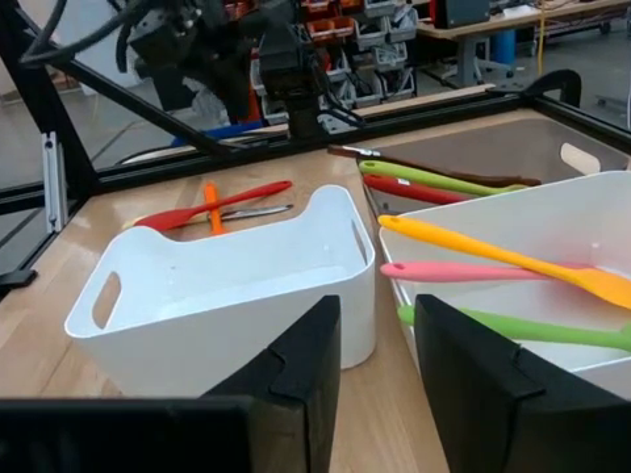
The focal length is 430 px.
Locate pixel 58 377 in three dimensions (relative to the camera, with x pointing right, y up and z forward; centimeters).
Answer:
(-20.5, -11.3, 34.5)

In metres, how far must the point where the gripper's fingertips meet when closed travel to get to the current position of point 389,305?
0.24

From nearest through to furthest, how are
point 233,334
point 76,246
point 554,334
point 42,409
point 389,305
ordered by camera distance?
point 42,409 → point 554,334 → point 233,334 → point 389,305 → point 76,246

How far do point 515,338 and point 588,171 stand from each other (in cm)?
22.2

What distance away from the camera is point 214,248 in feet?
1.24

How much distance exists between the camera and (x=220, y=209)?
1.842 feet

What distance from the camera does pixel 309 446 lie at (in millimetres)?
61

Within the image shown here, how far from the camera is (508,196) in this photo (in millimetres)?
299

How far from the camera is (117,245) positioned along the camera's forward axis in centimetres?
34.7

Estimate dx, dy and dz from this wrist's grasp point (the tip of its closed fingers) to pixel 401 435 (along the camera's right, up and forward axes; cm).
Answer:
(3.5, -9.8, 13.8)

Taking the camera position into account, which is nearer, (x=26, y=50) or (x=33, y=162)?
(x=26, y=50)

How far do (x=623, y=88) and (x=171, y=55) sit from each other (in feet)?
11.93

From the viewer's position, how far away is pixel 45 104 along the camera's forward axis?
24.36 inches

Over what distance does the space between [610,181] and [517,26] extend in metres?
2.24

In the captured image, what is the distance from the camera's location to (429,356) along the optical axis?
9.1cm

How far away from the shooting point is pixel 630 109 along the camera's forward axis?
2.67 metres

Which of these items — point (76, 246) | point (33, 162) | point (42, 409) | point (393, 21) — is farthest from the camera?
point (33, 162)

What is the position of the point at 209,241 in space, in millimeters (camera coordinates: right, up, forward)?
(-92, -4, 375)

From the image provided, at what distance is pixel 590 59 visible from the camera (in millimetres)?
3731

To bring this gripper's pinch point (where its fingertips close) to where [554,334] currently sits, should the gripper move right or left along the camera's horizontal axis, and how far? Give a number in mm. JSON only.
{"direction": "right", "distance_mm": 109}

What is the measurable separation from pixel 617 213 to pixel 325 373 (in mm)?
324

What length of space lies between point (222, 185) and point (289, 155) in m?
0.12

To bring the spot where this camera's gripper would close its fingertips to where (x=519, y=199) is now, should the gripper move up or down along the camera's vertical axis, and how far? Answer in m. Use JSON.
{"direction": "up", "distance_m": 0.046}

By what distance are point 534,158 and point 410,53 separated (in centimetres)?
201.8

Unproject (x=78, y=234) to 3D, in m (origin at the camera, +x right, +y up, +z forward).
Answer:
(-0.312, 0.003, 0.573)

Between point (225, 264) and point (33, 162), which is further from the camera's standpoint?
point (33, 162)

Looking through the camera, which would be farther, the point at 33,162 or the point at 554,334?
the point at 33,162
